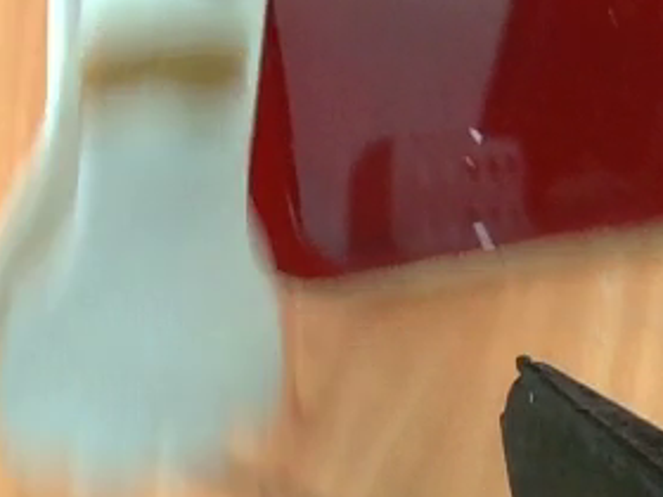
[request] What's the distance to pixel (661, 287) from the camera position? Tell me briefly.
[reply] 25.3 centimeters or so.
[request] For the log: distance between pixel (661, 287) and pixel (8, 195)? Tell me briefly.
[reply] Around 23.0 centimeters.
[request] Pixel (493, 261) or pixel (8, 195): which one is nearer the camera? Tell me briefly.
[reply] Looks like pixel (493, 261).
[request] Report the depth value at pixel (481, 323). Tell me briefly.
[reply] The camera is 27.5 centimeters from pixel (481, 323).
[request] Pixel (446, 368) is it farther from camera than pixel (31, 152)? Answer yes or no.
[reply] no
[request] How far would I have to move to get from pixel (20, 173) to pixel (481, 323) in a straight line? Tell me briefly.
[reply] Approximately 18.3 centimeters.
